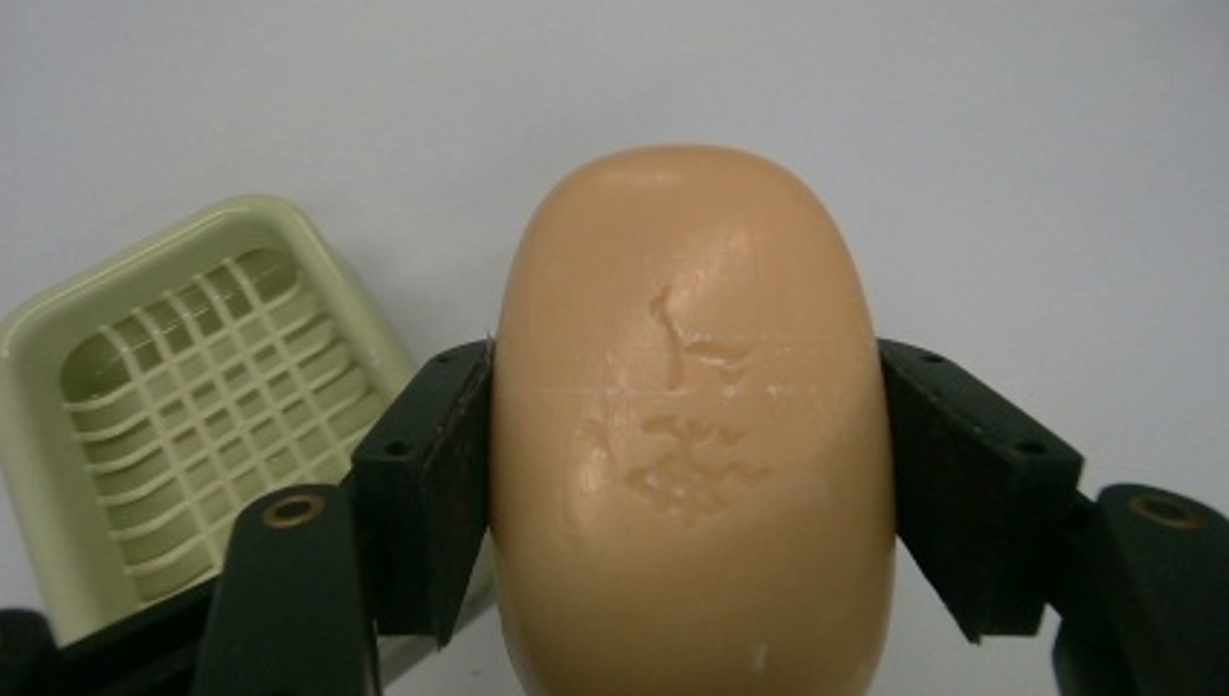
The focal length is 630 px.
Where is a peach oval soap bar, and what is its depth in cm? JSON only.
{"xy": [694, 526], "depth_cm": 7.0}
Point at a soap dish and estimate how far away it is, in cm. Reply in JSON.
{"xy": [207, 363], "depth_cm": 16.7}
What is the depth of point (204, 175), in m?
0.21
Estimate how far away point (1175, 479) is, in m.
0.16
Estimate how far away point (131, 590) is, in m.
0.14
